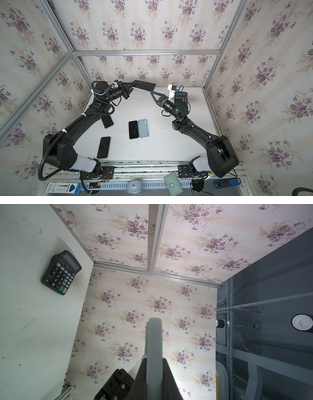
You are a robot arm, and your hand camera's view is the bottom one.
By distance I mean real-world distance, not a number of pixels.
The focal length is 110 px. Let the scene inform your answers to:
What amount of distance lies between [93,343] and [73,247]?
1.732ft

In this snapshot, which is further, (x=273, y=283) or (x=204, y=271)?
(x=273, y=283)

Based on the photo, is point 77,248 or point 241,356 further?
point 241,356

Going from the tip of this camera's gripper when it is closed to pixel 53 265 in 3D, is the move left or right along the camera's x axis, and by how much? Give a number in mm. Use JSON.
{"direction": "left", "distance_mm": 362}

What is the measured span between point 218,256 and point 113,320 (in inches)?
29.18

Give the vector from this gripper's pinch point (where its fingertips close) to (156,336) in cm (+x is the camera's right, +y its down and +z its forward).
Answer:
(0.3, -2.6, -1.1)

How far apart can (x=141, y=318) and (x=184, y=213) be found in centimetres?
59.9

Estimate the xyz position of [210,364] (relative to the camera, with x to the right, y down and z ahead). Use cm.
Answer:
(40.3, 42.9, 78.9)

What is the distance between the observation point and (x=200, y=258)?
0.631 m

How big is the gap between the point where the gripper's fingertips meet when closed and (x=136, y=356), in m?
0.719

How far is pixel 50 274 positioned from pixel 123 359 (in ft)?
1.905

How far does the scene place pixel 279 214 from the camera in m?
0.374

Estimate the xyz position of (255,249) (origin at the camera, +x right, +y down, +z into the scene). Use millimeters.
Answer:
(487, -230, 526)

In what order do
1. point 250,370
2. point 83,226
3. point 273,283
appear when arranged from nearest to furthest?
point 83,226 → point 250,370 → point 273,283

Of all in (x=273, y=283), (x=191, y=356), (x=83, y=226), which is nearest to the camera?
(x=83, y=226)

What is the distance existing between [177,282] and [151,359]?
2.675 ft

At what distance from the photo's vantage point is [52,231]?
15.61 inches

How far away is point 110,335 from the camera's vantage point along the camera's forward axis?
0.737m

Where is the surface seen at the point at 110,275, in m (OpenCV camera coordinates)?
(-0.322, -0.167, 0.798)

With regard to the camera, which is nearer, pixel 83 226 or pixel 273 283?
pixel 83 226

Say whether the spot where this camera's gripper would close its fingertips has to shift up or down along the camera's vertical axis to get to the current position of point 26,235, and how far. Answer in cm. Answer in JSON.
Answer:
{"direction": "up", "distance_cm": 22.5}

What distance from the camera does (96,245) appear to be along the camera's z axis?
0.621m

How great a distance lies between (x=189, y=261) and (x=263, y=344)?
2.783 meters

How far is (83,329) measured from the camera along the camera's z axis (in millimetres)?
720

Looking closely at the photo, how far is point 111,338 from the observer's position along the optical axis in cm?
73.4

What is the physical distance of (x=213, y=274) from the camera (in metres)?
0.764

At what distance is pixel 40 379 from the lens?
429 mm
